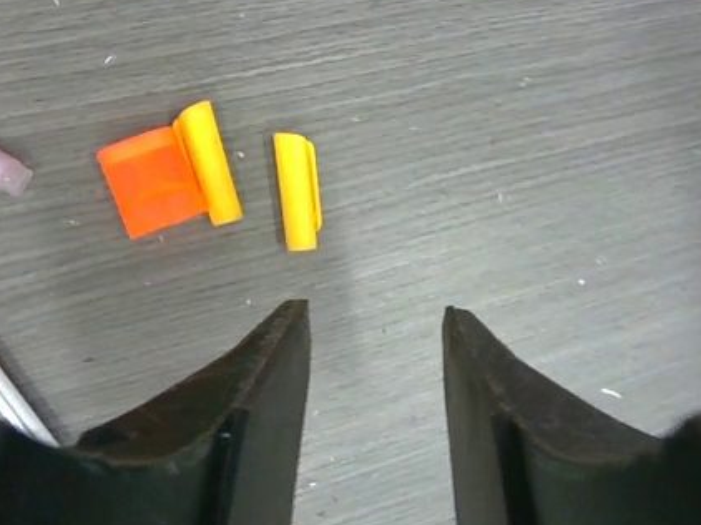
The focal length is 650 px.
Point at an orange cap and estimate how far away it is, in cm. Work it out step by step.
Pixel: (147, 168)
Edges: (134, 137), (169, 225)
Size in pixels = sqrt((169 - 134)^2 + (225 - 137)^2) = 95 px
Physical size: about 3.1 cm
Depth = focal length * physical size / size in pixels = 650 * 3.1 / 95 = 21.2 cm
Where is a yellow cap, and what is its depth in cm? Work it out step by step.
Pixel: (294, 152)
Edges: (292, 133), (306, 250)
Size in pixels = sqrt((306 - 292)^2 + (250 - 133)^2) = 118 px
Physical size: about 4.1 cm
Depth = focal length * physical size / size in pixels = 650 * 4.1 / 118 = 22.6 cm
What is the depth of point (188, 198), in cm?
21.7
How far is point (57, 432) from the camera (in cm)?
22.0
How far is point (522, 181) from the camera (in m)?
0.264
